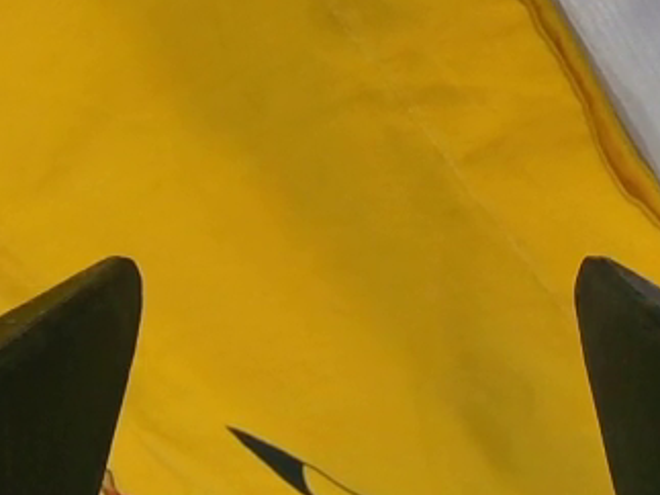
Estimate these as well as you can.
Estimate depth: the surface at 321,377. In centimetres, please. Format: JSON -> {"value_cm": 30.8}
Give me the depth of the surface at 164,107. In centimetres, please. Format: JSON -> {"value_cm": 23.5}
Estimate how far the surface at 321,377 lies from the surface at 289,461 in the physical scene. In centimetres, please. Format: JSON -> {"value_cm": 7.7}
